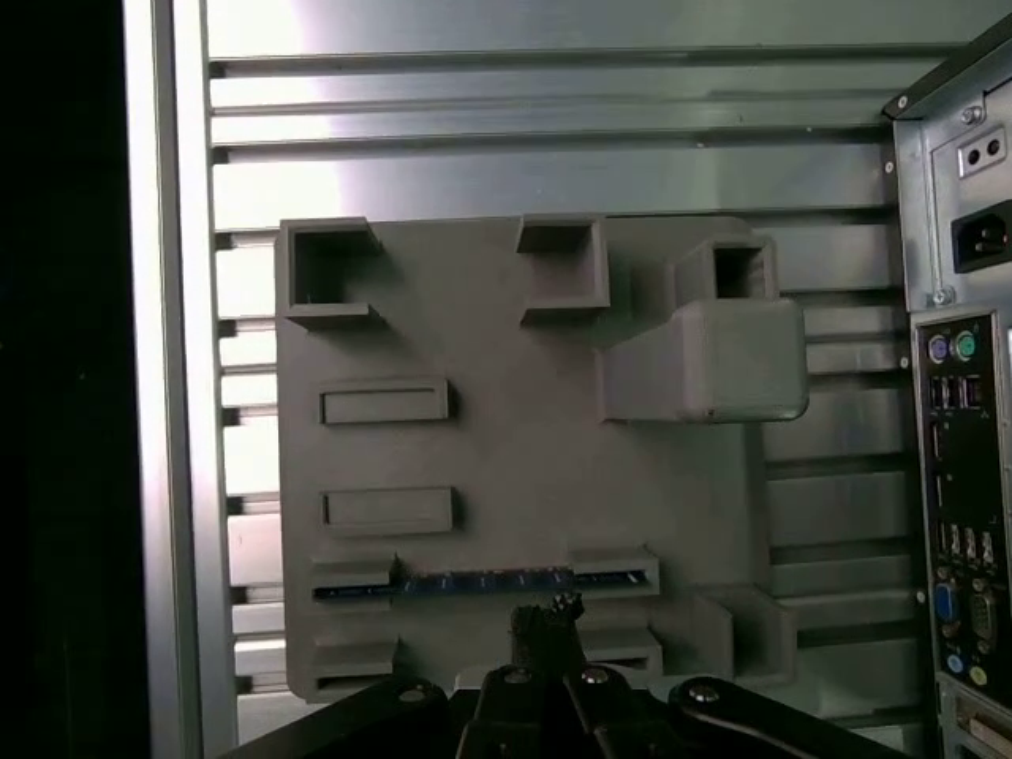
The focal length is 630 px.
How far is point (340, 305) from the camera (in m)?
0.238
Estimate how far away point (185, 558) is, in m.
0.278
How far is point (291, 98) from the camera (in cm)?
28.6
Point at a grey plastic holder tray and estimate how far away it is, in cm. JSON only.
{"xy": [465, 481], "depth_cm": 27.7}
